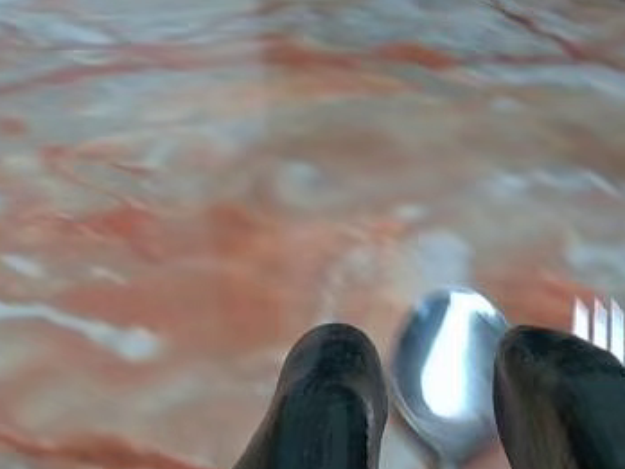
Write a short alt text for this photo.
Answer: Two dark gripper fingers hover by a shiny spoon and a fork on a reddish, marbled surface.
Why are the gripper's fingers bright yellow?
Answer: They're actually dark, nearly black.
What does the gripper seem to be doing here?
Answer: Possibly reaching to pick up cutlery.
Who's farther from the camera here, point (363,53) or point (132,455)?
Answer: point (363,53)
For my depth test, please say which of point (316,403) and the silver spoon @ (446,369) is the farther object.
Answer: the silver spoon @ (446,369)
